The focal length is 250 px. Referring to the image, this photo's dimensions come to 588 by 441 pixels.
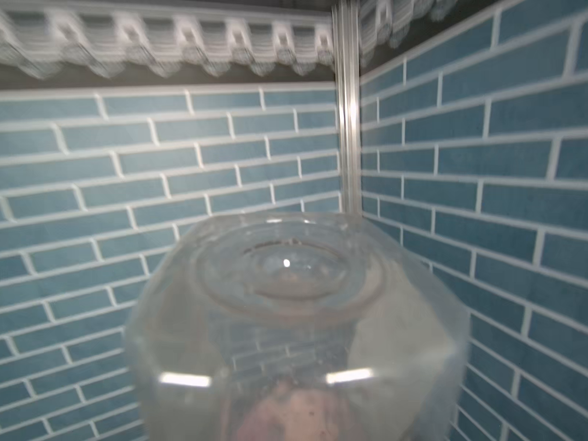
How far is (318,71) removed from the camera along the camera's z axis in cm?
47.3

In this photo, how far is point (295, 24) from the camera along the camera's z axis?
1.405 feet

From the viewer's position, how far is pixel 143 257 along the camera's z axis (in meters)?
0.428

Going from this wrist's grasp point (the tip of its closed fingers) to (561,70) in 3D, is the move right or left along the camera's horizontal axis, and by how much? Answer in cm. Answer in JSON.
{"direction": "right", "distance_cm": 24.7}

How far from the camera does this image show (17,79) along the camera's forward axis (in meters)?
0.317

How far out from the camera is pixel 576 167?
243 mm

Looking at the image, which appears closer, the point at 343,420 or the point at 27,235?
the point at 343,420

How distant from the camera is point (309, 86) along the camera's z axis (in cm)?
47.6

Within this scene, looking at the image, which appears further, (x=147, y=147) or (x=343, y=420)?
(x=147, y=147)

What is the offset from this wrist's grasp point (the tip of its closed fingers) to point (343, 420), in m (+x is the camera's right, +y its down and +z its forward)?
(0.018, -0.001, -0.025)

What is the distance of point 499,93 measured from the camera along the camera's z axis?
293mm

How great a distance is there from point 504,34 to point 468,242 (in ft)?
0.746

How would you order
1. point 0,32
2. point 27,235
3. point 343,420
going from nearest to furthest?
point 343,420
point 0,32
point 27,235

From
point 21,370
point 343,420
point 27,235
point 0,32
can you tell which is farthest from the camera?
point 21,370

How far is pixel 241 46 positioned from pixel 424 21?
27.1 cm

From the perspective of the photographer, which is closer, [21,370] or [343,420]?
[343,420]

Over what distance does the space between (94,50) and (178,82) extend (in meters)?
0.108

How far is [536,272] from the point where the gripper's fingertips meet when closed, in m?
0.331

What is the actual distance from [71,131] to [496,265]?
60.8cm

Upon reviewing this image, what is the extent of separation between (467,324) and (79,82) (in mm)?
614

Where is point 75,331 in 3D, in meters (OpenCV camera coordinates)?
(-0.382, 0.181, 0.408)

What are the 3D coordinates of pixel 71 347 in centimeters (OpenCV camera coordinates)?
(-39.2, 20.8, 41.0)

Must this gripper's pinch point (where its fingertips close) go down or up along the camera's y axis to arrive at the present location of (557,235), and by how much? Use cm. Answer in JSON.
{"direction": "up", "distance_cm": 3.9}

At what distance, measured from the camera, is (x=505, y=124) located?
0.961 feet

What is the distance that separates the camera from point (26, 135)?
13.08 inches

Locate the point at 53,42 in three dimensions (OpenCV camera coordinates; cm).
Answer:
(-31.5, -21.6, 31.5)

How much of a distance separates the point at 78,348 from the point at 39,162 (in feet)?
0.980
